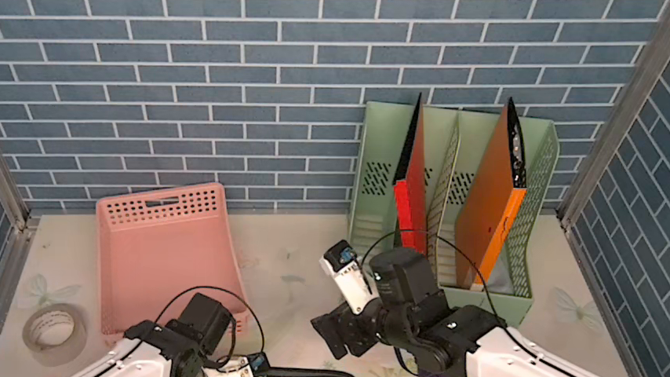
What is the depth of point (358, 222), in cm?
120.7
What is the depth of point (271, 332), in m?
1.045
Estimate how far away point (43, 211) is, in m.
1.269
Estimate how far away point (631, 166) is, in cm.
107.6
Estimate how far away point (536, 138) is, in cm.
102.9
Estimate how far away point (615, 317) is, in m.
1.126
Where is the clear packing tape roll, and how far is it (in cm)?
(56, 334), 102.8 cm
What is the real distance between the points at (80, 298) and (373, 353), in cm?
59.5
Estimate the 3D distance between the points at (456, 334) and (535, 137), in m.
0.582
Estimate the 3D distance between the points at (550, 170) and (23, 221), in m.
1.048
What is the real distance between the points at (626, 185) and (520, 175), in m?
0.364
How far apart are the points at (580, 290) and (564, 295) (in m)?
0.038
